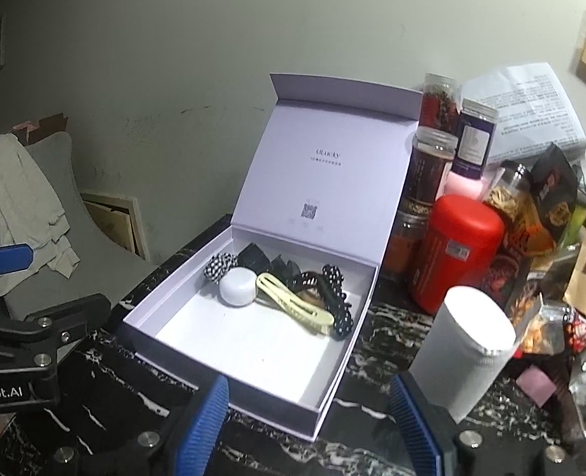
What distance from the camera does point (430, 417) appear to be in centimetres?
7.7

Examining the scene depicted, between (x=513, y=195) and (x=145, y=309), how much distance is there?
48.8cm

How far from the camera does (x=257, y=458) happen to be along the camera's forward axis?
0.733 ft

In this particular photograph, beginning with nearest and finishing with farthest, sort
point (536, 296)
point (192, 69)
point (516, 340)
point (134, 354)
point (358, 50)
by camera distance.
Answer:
point (516, 340), point (134, 354), point (536, 296), point (358, 50), point (192, 69)

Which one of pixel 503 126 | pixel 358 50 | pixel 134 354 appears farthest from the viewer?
pixel 358 50

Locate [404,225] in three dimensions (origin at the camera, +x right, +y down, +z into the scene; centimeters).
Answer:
(15.4, -2.2, 41.7)

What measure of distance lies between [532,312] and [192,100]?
29.81 inches

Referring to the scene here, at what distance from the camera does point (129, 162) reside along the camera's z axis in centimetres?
84.1

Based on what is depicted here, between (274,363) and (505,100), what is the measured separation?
51.9cm

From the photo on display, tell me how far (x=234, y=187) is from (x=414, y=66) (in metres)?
0.475

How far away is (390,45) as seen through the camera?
0.459 metres

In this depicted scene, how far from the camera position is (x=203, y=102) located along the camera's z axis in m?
0.660

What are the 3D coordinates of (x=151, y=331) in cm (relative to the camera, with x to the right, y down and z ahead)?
(-16.7, 10.3, 32.6)

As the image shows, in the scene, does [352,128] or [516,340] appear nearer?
[516,340]

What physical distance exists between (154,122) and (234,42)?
0.315 metres

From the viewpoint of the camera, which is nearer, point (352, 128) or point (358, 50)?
point (352, 128)

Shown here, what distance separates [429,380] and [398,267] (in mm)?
226

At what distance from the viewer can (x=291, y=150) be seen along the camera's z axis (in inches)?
17.71

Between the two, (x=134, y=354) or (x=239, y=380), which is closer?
(x=239, y=380)

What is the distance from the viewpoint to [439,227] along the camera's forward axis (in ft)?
1.153

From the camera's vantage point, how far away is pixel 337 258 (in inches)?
16.00

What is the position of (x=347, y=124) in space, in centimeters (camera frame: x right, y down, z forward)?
(7.7, -17.0, 43.5)

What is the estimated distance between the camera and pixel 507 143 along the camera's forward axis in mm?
394
